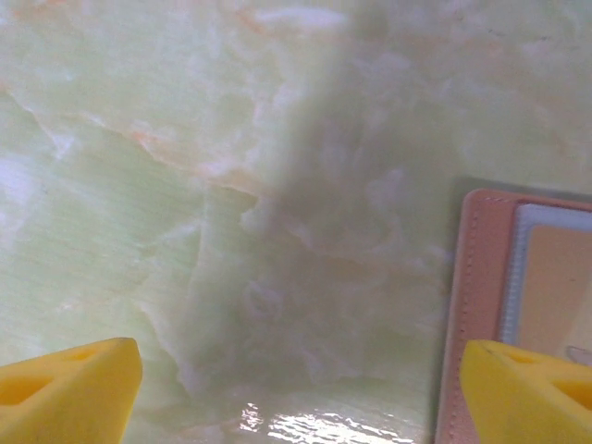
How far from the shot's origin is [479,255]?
119mm

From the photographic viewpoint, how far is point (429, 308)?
0.387ft

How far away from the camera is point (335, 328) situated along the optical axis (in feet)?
0.380

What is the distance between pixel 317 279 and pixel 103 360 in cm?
6.3

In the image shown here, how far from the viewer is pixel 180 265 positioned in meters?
0.113

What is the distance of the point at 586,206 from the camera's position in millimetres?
117

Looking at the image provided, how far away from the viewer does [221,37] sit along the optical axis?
116mm

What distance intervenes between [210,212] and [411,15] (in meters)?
0.094

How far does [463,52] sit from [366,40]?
1.32 inches

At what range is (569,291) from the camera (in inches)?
4.46

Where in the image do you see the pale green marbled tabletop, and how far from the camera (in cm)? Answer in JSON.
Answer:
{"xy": [232, 185], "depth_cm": 11.5}

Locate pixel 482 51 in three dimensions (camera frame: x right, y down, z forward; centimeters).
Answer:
(6.3, -5.8, 12.2)

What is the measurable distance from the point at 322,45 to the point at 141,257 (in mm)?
89

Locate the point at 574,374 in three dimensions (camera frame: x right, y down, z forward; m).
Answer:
(0.056, 0.030, 0.072)

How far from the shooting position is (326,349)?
0.115m
